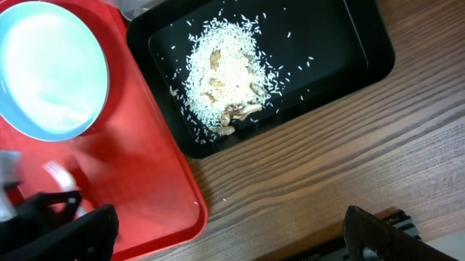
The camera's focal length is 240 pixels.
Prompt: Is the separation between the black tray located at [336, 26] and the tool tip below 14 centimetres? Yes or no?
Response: No

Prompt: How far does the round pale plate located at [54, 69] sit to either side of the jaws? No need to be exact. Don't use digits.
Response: Left by twenty-five centimetres

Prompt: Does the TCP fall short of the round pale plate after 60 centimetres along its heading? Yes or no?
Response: No

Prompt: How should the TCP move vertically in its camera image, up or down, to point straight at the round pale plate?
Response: Up

